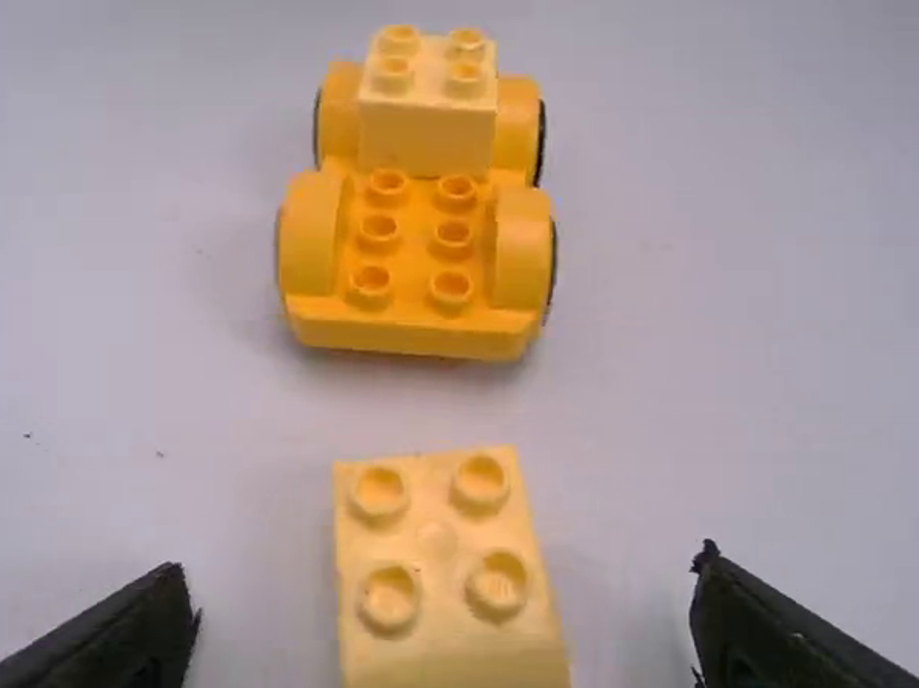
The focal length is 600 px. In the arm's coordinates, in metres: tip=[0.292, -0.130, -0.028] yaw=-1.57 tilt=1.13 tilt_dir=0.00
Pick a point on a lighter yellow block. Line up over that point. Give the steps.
Lighter yellow block: at (427, 116)
Where the gripper would land: (442, 593)
Gap right in the image ≈ -0.003 m
Gap up in the image ≈ 0.099 m
Image right, in the arm's axes = (cos(yaw), sin(yaw)) = (cos(-1.57), sin(-1.57)) = (0.001, -1.000)
Image up, in the arm's axes = (-sin(yaw), cos(yaw)) = (1.000, 0.001)
Move = gap right × image right + gap up × image up = -0.003 × (0.001, -1.000) + 0.099 × (1.000, 0.001) = (0.099, 0.003) m
Goal = tip + move = (0.292, -0.130) + (0.099, 0.003) = (0.391, -0.127) m
Distance to move = √(0.099² + 0.003²) = 0.099 m
Lined up before moving (within 0.02 m)? 0.099 ≥ 0.02, so no
